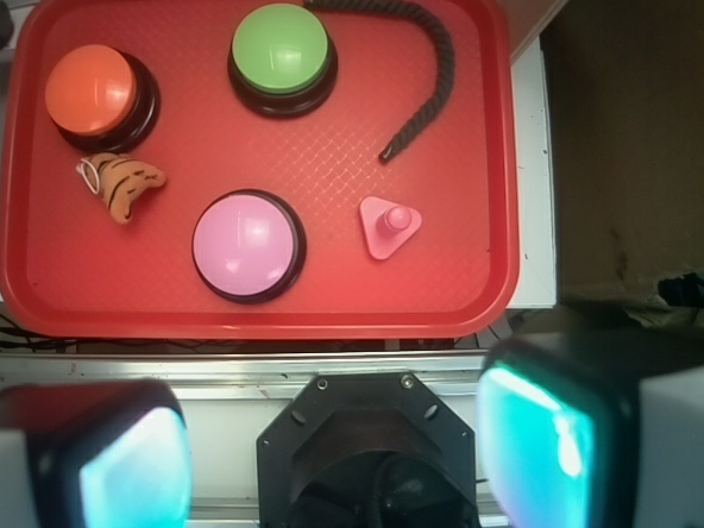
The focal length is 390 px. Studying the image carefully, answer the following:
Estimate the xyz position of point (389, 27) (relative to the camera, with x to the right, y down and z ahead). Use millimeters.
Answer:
(31, -191, 310)

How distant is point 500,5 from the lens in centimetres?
30.1

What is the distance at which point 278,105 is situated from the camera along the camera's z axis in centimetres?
29.0

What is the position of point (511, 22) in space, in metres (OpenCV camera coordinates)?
(0.122, -0.184, 0.289)

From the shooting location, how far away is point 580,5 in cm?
30.4

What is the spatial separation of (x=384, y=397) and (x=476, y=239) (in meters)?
0.140

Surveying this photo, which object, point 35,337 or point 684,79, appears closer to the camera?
point 684,79

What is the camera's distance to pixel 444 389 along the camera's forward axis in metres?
0.282

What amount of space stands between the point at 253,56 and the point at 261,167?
78mm

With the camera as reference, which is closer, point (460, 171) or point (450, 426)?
point (450, 426)

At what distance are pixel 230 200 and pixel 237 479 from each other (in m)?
0.205

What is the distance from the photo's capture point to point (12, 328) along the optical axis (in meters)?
0.282

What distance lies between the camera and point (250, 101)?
29.1 centimetres

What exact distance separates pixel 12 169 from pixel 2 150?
0.059ft

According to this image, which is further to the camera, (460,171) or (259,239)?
(460,171)

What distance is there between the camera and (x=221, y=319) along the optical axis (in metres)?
0.289

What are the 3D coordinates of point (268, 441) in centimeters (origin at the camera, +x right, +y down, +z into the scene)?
(-5.6, 12.0, 26.0)

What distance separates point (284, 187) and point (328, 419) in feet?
0.562

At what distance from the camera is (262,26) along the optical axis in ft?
0.893

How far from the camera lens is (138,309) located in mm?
288

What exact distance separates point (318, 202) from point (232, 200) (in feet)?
0.215
